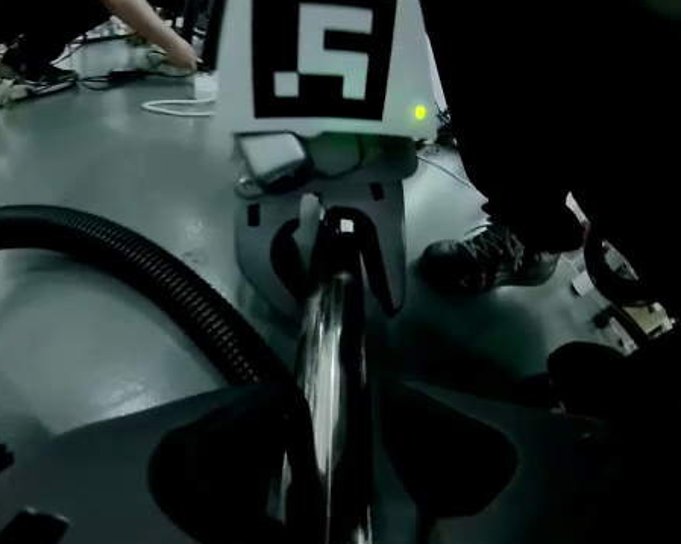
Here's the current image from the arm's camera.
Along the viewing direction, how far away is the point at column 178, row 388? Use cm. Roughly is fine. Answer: 13 centimetres
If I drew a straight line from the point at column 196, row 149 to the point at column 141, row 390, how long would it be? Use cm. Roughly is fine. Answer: 38 centimetres
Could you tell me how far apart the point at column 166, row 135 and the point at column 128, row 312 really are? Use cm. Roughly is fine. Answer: 38 centimetres
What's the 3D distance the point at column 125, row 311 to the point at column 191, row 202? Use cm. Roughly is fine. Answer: 16 centimetres
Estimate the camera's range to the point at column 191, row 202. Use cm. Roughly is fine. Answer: 25 centimetres
